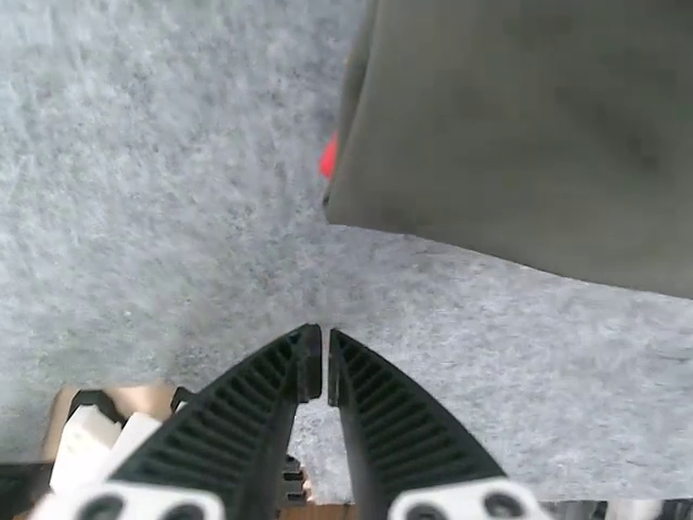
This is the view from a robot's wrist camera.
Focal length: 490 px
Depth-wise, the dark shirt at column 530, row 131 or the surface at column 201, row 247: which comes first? the dark shirt at column 530, row 131
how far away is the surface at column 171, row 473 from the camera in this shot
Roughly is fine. approx. 8 cm
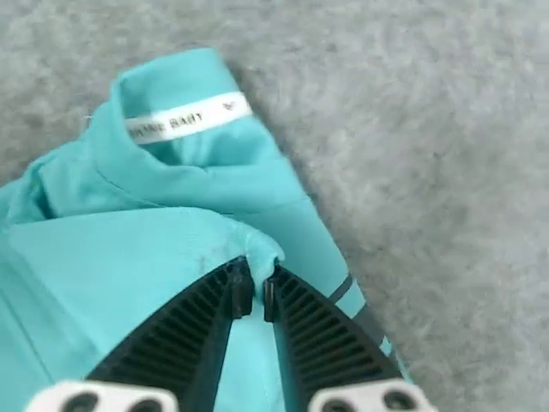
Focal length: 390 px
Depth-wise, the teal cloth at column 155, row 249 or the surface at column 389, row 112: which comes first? the teal cloth at column 155, row 249
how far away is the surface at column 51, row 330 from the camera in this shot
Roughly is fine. approx. 16 cm
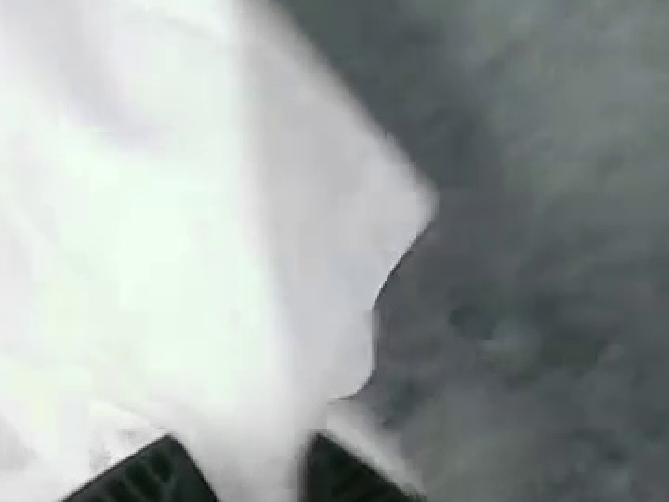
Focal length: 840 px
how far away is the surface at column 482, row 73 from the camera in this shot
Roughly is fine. approx. 21 cm
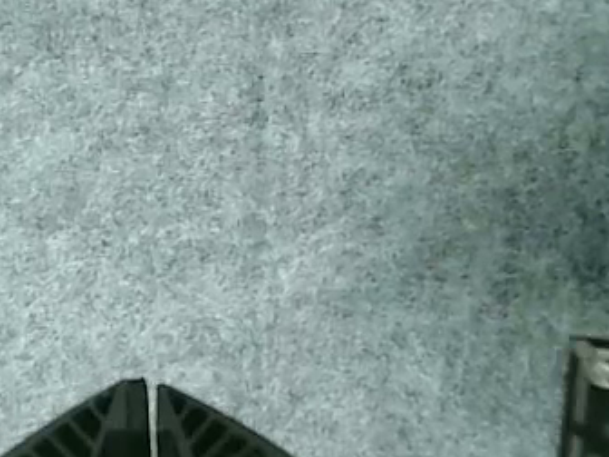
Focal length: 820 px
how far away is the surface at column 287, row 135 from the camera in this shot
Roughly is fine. approx. 21 cm
